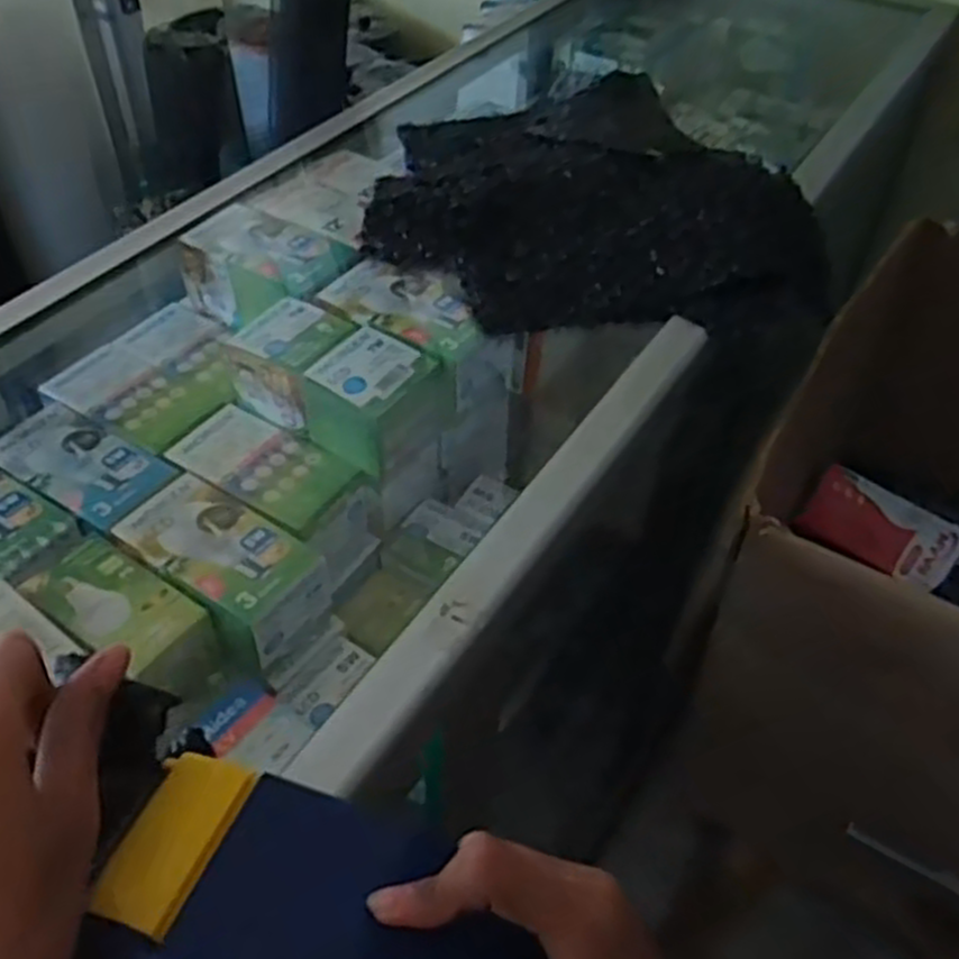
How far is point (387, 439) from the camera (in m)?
0.560
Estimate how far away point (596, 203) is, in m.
0.673
